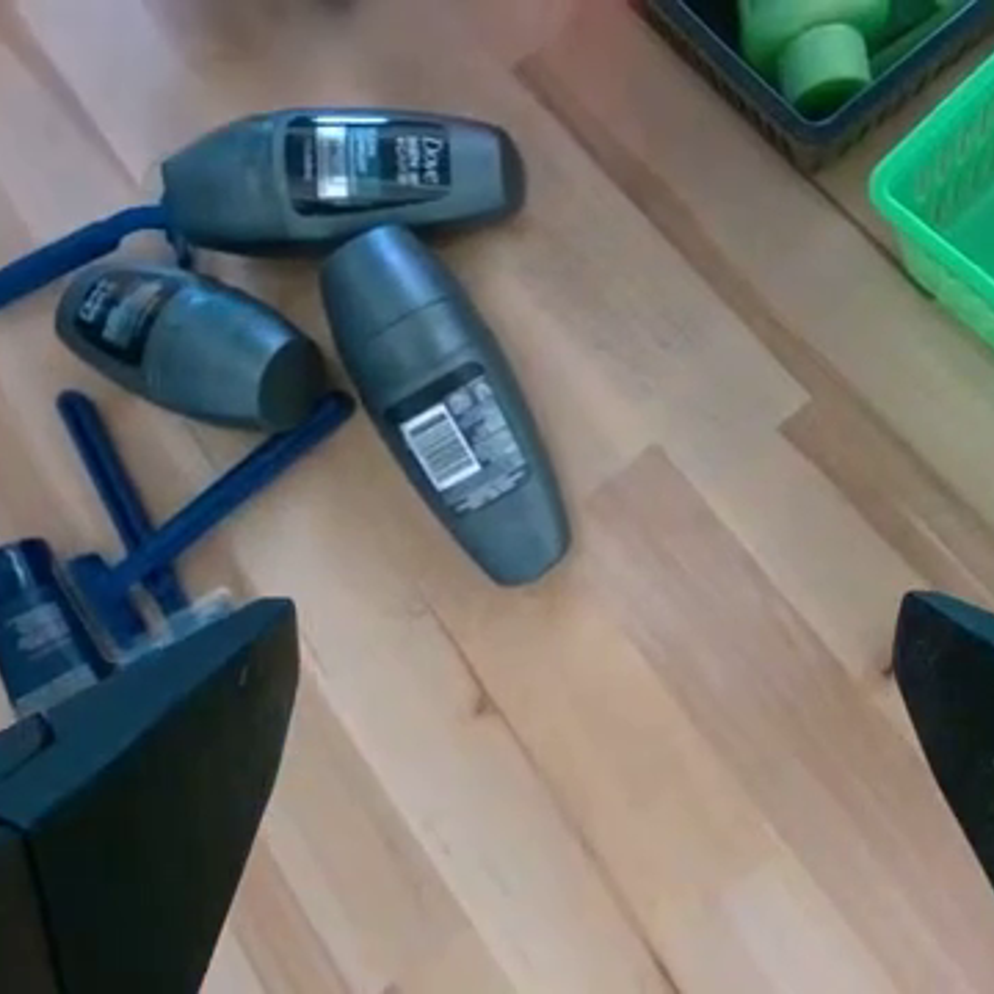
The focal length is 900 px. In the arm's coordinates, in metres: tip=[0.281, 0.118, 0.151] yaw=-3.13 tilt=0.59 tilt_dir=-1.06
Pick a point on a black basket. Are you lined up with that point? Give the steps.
Black basket: at (940, 51)
Going straight down, the gripper lands at: (740, 636)
Error right in the image ≈ 0.058 m
Error up in the image ≈ 0.147 m
Image right, in the arm's axes = (cos(yaw), sin(yaw)) = (cos(-3.13), sin(-3.13)) = (-1.000, -0.012)
Image up, in the arm's axes = (-sin(yaw), cos(yaw)) = (0.012, -1.000)
Move = error right * image right + error up * image up = 0.058 * (-1.000, -0.012) + 0.147 * (0.012, -1.000) = (-0.056, -0.148) m
Target = tip + move = (0.281, 0.118) + (-0.056, -0.148) = (0.225, -0.030) m
Distance to move = sqrt((-0.056)^2 + (-0.148)^2) = 0.158 m
Lined up (within 0.02 m)? 0.158 >= 0.02, so no
